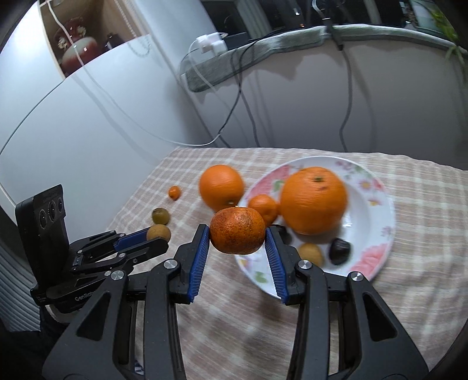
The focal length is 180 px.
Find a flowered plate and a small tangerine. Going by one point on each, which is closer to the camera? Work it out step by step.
Flowered plate: at (377, 213), depth ≈ 14.1 cm
Small tangerine: at (263, 207), depth ≈ 18.3 cm
Compare the depths: 14.1 < 18.3
Closer: flowered plate
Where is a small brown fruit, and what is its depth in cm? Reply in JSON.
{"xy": [311, 253], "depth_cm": 14.5}
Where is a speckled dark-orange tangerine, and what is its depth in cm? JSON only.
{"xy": [237, 230], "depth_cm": 10.7}
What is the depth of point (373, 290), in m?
0.051
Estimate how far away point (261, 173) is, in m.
0.297
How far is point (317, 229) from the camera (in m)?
0.154
